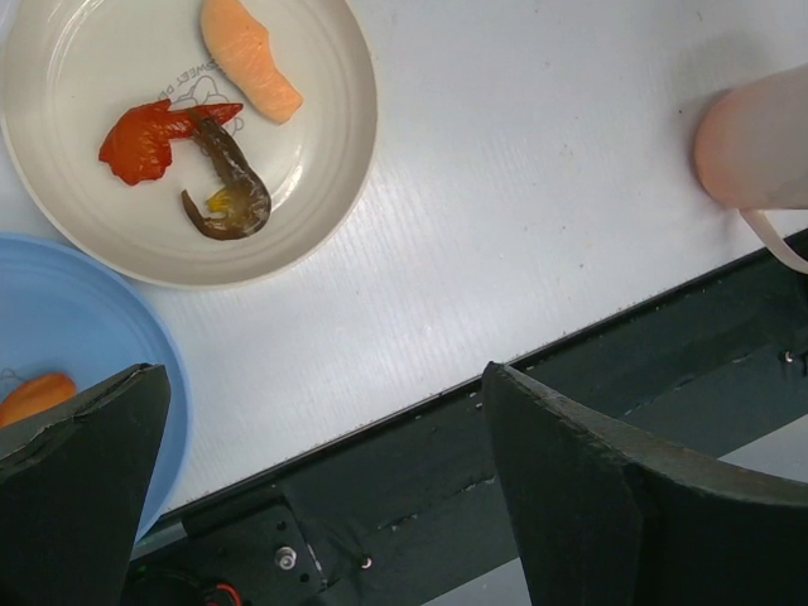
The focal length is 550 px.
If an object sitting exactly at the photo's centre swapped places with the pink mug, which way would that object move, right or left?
right
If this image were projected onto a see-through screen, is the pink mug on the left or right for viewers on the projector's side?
right
